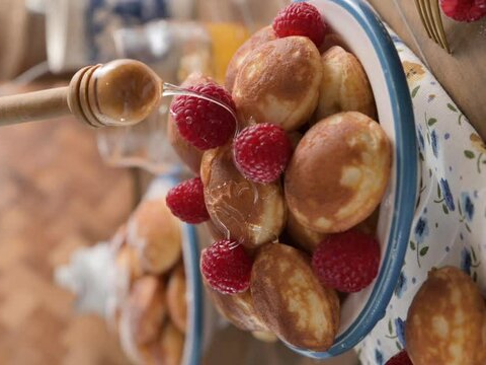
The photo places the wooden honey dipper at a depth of 37.5 centimetres.
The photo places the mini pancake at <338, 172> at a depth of 36.5 centimetres.
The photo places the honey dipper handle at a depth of 40.6 centimetres.
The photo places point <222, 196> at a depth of 40.0 centimetres.
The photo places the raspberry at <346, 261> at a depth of 36.9 centimetres.
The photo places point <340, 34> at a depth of 39.9 centimetres.
